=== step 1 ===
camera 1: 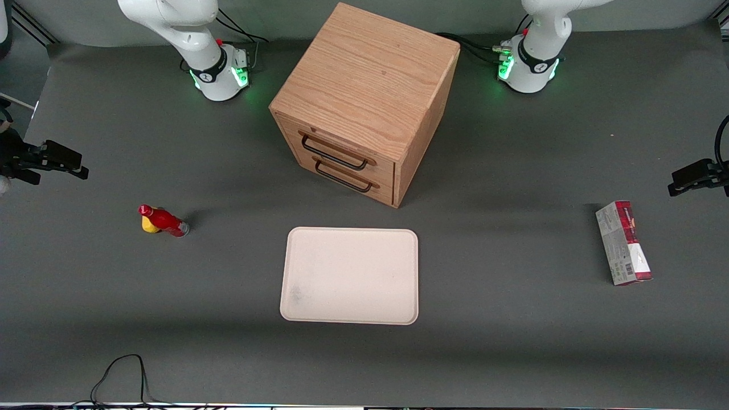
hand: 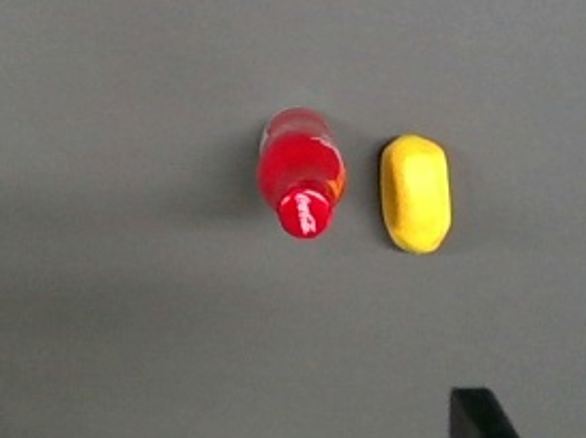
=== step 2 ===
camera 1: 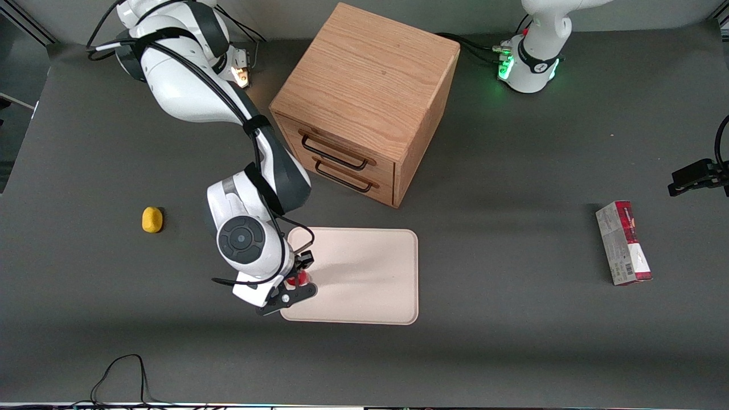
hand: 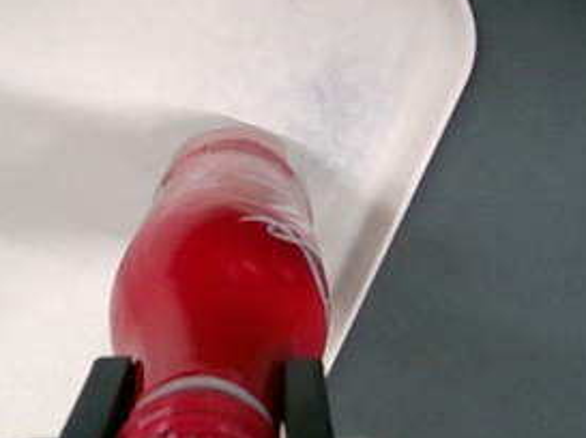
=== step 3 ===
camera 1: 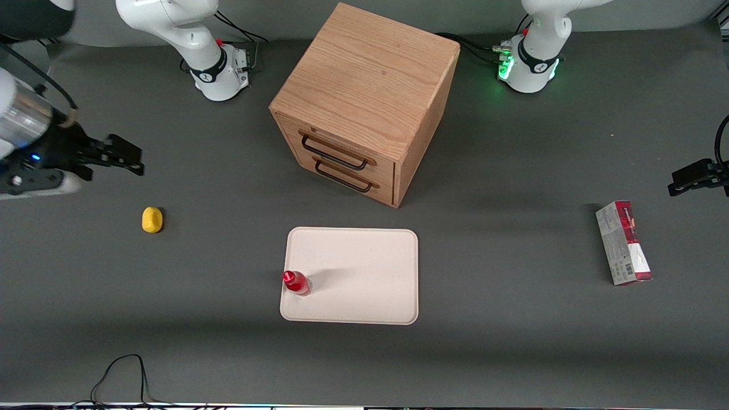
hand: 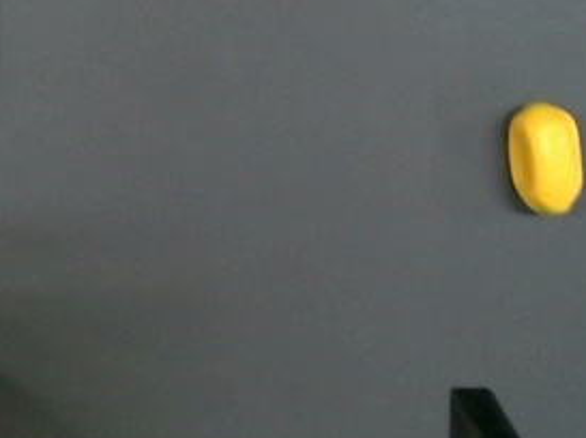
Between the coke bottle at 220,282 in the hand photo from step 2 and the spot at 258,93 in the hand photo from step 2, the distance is 14.9 cm.
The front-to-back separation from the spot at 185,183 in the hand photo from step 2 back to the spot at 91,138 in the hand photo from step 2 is 8.5 cm.
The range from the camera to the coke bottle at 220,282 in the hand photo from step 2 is 16.9 cm.
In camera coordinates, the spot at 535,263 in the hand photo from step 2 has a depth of 33.5 cm.
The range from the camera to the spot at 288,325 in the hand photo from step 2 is 16.9 cm.
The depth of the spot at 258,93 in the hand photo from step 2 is 30.5 cm.
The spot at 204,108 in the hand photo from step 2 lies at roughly 30.5 cm from the camera.
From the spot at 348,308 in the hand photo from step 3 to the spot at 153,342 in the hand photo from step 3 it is 15.8 cm.
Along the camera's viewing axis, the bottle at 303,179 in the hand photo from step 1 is 42.5 cm out.
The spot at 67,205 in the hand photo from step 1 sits 60.0 cm from the camera.
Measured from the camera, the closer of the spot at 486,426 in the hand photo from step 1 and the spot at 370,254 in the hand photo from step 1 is the spot at 486,426 in the hand photo from step 1.
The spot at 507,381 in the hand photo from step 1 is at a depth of 64.8 cm.
